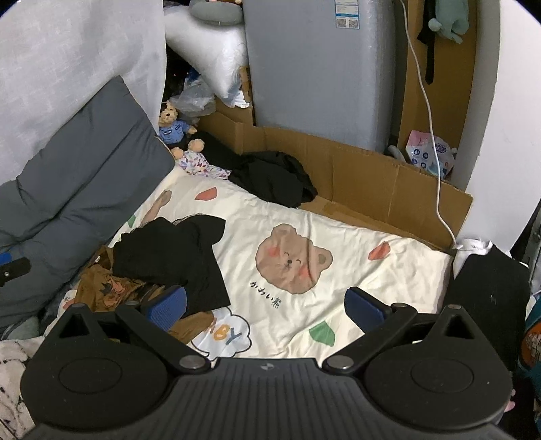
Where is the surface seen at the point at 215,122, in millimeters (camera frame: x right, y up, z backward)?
(-221, 432, -944)

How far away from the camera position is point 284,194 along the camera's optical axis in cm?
82.6

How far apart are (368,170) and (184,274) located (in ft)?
1.889

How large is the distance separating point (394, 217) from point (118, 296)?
82.0 cm

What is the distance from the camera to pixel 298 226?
2.462ft

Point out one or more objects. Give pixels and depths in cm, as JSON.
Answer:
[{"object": "brown garment", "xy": [108, 288], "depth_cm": 57.9}, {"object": "crumpled black shirt", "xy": [176, 261], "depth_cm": 61.6}]

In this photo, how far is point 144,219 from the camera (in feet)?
2.664

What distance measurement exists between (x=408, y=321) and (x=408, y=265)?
0.622 meters

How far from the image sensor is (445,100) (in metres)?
0.625

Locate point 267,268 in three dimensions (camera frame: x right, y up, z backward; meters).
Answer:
(-0.008, -0.103, -0.657)

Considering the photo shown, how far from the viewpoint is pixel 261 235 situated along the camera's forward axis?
0.741 metres

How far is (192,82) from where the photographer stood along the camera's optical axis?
2.999 ft

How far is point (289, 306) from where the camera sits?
0.575m

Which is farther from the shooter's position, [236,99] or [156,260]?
[236,99]

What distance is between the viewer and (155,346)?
0.061 metres

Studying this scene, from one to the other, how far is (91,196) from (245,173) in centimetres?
53.4

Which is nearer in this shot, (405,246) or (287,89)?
(405,246)
